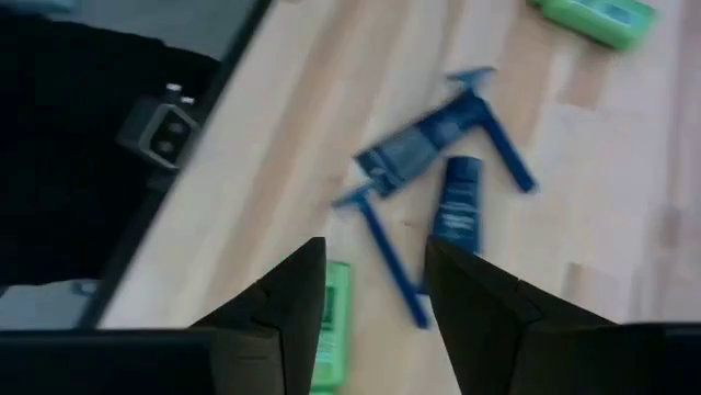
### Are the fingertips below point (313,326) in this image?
No.

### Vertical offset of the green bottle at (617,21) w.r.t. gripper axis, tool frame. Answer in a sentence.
In the eye-in-hand camera, the up/down gap between the gripper's aim and the green bottle at (617,21) is 8.7 centimeters up.

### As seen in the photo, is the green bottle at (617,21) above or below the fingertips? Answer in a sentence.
The green bottle at (617,21) appears above the fingertips in the photo.

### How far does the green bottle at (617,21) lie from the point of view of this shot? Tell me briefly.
The depth of the green bottle at (617,21) is 28.5 centimeters.

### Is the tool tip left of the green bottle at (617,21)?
Yes.

